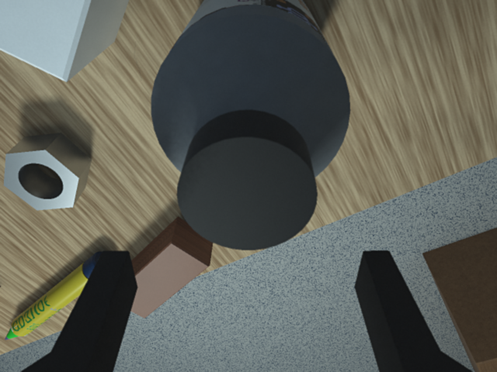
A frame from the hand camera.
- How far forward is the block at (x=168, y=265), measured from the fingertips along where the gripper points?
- ~91mm
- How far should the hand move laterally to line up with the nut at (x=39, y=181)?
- Left 123mm
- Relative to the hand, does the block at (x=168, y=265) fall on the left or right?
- Left
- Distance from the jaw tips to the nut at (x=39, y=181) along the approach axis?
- ~111mm
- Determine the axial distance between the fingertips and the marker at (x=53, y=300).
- ~103mm
